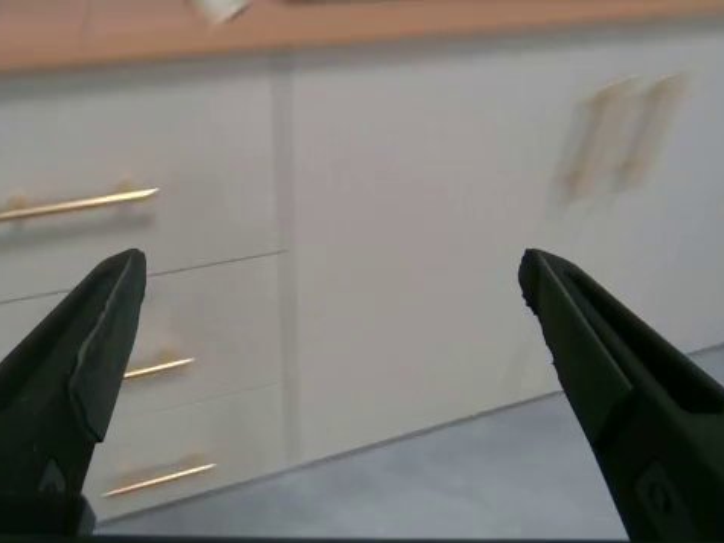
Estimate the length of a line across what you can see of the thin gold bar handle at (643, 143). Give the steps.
Actual size ≈ 14.4 cm
Endpoints: (627, 185), (671, 75)
Apparent size = √((671 − 627)² + (185 − 75)²) = 118 px
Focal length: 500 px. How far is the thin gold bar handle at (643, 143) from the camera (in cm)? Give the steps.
Distance from the camera = focal length × actual size ÷ apparent size = 500 × 14.4 ÷ 118 = 61.0 cm
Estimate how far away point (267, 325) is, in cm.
61.5
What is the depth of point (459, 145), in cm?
54.2
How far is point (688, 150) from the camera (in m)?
0.665
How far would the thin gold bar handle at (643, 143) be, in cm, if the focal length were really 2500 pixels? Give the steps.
Distance from the camera = focal length × actual size ÷ apparent size = 2500 × 14.4 ÷ 118 = 305.1 cm
